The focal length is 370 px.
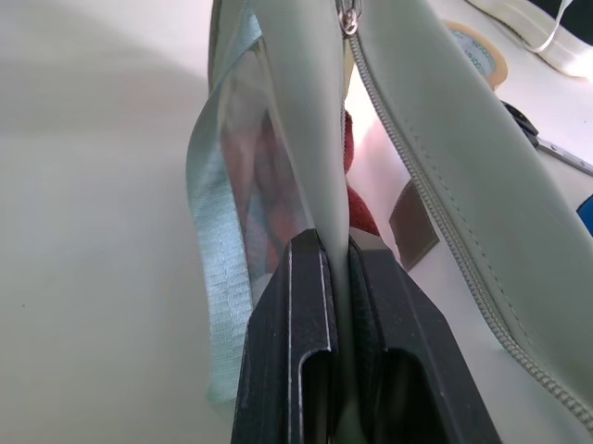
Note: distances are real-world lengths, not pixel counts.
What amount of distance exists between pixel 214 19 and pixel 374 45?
0.287 feet

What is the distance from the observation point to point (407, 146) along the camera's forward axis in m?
0.101

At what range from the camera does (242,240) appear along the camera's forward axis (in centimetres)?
13.6

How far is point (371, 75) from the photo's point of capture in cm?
10.6

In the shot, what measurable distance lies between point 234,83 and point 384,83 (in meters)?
0.058

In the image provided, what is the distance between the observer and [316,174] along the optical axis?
0.085 metres

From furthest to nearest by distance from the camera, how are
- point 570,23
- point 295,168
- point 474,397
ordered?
point 570,23 → point 295,168 → point 474,397

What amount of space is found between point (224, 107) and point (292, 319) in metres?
0.106

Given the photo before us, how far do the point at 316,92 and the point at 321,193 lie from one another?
26 mm

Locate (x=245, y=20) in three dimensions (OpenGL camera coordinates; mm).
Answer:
(-15, 62, -112)

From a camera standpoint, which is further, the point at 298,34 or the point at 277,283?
the point at 298,34

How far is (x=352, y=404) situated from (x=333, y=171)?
49mm

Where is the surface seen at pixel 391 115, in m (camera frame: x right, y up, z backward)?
(0.028, 0.030, -0.104)

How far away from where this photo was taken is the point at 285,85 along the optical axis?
9.2 cm

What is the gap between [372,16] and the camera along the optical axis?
0.108 metres

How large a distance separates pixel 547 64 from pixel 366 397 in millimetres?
620

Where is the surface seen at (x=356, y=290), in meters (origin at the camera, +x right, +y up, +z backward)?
(0.012, -0.013, -0.070)

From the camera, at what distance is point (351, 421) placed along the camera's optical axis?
65 millimetres

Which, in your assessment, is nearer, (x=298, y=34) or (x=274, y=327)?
(x=274, y=327)

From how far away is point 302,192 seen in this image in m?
0.087

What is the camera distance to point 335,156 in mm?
86

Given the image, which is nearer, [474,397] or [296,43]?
[474,397]

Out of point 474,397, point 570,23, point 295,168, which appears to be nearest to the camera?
point 474,397
